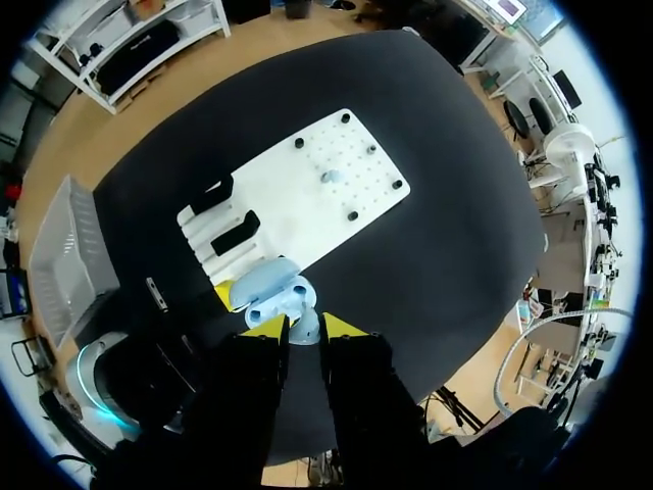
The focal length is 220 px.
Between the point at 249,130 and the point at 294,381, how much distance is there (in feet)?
1.21

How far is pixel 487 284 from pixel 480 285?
0.072ft

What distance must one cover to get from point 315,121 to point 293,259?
0.20 metres

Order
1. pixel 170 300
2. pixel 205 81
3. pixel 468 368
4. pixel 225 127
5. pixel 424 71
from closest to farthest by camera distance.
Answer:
1. pixel 170 300
2. pixel 225 127
3. pixel 424 71
4. pixel 468 368
5. pixel 205 81

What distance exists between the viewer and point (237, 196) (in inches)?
10.48

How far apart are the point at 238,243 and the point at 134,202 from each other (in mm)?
214

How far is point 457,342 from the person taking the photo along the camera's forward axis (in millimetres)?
280

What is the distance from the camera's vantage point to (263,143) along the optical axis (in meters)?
0.28

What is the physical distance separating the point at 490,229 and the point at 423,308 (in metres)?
0.20

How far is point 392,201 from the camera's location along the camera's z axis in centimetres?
28.0

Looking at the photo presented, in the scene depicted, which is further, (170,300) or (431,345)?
(431,345)

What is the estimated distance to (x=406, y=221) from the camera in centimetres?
28.4

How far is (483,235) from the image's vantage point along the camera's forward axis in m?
0.29

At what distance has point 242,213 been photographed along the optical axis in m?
0.27

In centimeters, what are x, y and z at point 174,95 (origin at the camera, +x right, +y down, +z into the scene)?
(-96.1, -99.7, 102.6)

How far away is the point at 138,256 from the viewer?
0.837ft

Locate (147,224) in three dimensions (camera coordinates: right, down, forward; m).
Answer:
(-0.253, -0.022, 0.260)

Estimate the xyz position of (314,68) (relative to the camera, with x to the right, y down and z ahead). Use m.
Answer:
(0.003, -0.296, 0.292)

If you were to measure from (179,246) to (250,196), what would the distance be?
0.12 metres

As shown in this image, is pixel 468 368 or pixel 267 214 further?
pixel 468 368

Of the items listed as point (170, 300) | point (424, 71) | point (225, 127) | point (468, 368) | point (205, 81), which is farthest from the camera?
point (205, 81)

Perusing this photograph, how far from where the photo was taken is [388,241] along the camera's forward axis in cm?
28.0
